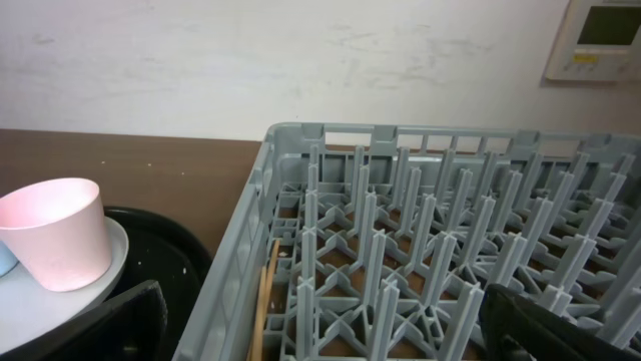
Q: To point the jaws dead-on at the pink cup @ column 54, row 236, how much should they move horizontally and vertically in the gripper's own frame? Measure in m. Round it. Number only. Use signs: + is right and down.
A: (-0.21, 0.08)
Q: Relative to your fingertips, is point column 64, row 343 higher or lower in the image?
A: lower
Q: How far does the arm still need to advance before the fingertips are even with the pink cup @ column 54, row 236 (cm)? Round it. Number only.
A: 14
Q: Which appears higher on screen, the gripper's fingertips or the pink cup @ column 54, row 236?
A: the pink cup @ column 54, row 236
